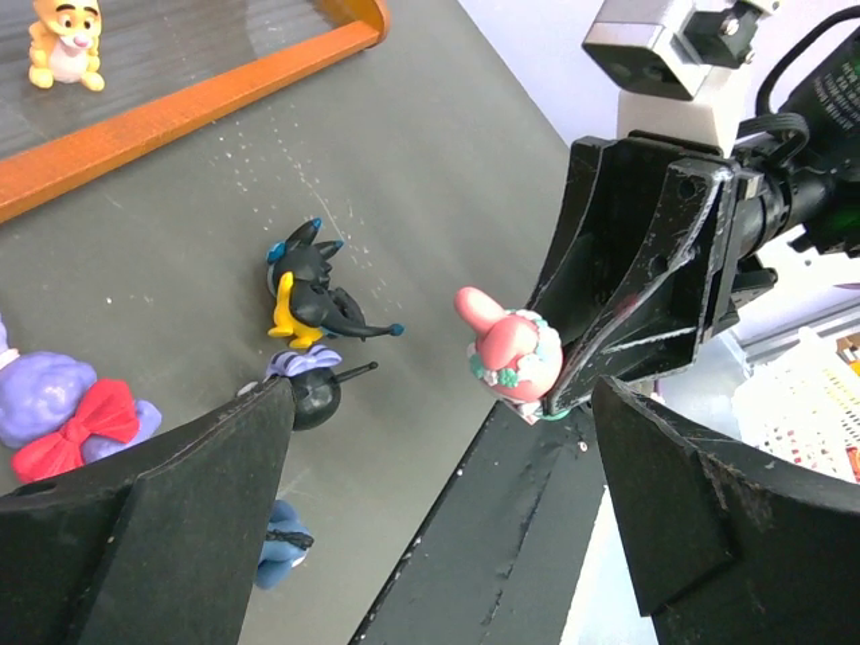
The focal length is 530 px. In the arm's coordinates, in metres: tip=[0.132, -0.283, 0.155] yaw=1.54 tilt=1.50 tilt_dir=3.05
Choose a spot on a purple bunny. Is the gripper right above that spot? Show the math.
Purple bunny: pixel (43, 383)
Where the gripper would land: (252, 500)
Error right in the image ≈ -0.093 m
Error up in the image ≈ 0.016 m
Image right, in the arm's axes = (cos(yaw), sin(yaw)) = (cos(1.54), sin(1.54)) = (0.031, 1.000)
Image up, in the arm's axes = (-sin(yaw), cos(yaw)) = (-1.000, 0.031)
Move = error right * image right + error up * image up = -0.093 * (0.031, 1.000) + 0.016 * (-1.000, 0.031) = (-0.019, -0.093) m
Target = tip + move = (0.132, -0.283) + (-0.019, -0.093) = (0.113, -0.376) m
Length of the move = sqrt((-0.019)^2 + (-0.093)^2) = 0.095 m
Lined up (within 0.02 m)? 0.095 >= 0.02, so no
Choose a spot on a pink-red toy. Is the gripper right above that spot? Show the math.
Pink-red toy: pixel (515, 352)
Where the gripper would land: (252, 500)
Error right in the image ≈ 0.057 m
Error up in the image ≈ 0.045 m
Image right, in the arm's axes = (cos(yaw), sin(yaw)) = (cos(1.54), sin(1.54)) = (0.031, 1.000)
Image up, in the arm's axes = (-sin(yaw), cos(yaw)) = (-1.000, 0.031)
Move = error right * image right + error up * image up = 0.057 * (0.031, 1.000) + 0.045 * (-1.000, 0.031) = (-0.043, 0.058) m
Target = tip + move = (0.132, -0.283) + (-0.043, 0.058) = (0.089, -0.225) m
Length of the move = sqrt((-0.043)^2 + 0.058^2) = 0.072 m
Lined up (within 0.02 m)? 0.072 >= 0.02, so no
